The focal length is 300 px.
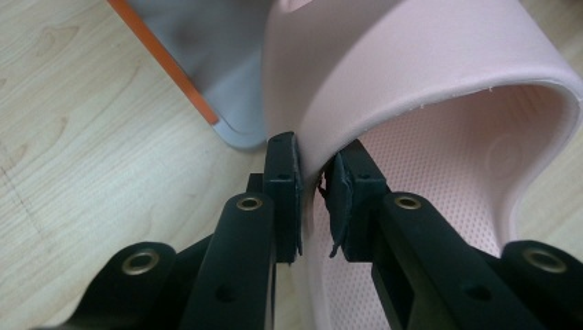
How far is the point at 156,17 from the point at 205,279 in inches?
9.14

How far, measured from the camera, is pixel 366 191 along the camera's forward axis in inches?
3.27

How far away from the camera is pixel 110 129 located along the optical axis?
0.214 metres

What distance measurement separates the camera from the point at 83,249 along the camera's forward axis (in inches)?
7.80

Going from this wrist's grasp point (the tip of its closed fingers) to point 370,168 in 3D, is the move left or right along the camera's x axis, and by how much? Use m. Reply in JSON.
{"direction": "right", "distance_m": 0.018}

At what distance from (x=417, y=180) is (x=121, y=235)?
199mm

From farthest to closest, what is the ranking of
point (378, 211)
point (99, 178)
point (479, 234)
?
point (99, 178) → point (479, 234) → point (378, 211)

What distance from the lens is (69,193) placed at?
20.6 centimetres

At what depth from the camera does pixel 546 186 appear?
198 millimetres

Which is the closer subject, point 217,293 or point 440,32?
point 217,293

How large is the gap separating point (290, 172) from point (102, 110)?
19.4 cm

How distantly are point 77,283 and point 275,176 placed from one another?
0.189 metres

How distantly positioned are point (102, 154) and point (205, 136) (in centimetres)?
7.5

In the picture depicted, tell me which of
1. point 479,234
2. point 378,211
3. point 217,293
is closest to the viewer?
point 217,293

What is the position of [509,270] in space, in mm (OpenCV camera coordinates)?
(45, 22, 61)

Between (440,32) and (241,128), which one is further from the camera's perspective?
(241,128)

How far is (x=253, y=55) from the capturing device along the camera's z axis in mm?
216

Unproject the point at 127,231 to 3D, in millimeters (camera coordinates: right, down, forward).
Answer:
(-111, 45, 200)

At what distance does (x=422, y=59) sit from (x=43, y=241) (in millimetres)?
249

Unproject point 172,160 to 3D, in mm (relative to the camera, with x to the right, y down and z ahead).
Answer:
(-83, -4, 208)

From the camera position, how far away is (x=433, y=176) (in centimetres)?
19.0

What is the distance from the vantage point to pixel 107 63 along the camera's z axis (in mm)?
224

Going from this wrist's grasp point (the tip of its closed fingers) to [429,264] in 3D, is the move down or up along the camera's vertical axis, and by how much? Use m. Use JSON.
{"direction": "down", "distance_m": 0.024}

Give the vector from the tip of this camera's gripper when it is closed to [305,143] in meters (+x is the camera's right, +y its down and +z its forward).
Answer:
(0.001, -0.003, 0.002)

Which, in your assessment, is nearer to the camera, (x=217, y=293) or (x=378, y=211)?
(x=217, y=293)

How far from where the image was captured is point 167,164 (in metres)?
0.208

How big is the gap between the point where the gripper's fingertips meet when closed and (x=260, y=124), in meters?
0.103
